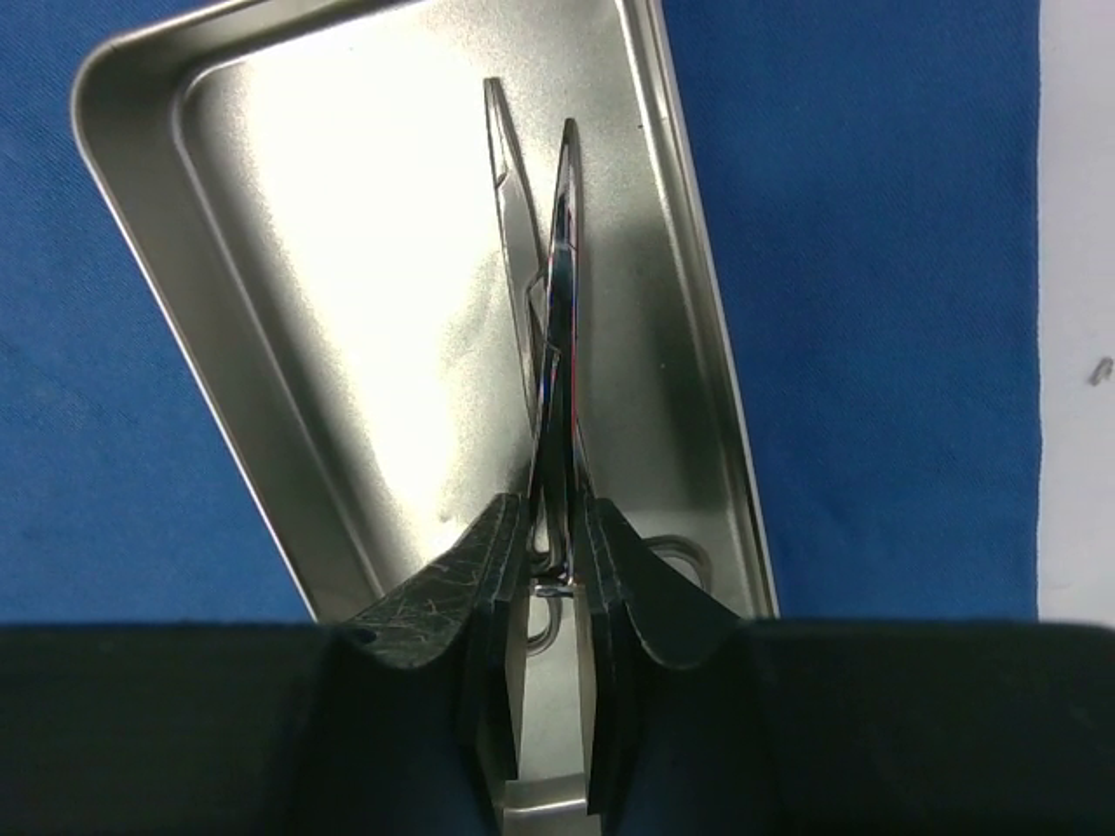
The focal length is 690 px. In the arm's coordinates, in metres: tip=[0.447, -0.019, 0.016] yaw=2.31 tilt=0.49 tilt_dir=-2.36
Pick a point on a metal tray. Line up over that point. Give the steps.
Metal tray: at (284, 152)
Going straight down, the gripper lands at: (540, 501)
Offset right in the image ≈ -0.049 m
Offset up in the image ≈ 0.071 m
Image right, in the arm's axes = (cos(yaw), sin(yaw)) = (cos(2.31), sin(2.31)) = (-0.674, 0.739)
Image up, in the arm's axes = (-sin(yaw), cos(yaw)) = (-0.739, -0.674)
Move = offset right * image right + offset up * image up = -0.049 * (-0.674, 0.739) + 0.071 * (-0.739, -0.674) = (-0.019, -0.084) m
Goal = tip + move = (0.447, -0.019) + (-0.019, -0.084) = (0.428, -0.103) m
Distance to move = sqrt((-0.019)^2 + (-0.084)^2) = 0.086 m
Already lined up (within 0.02 m)? 0.086 >= 0.02, so no
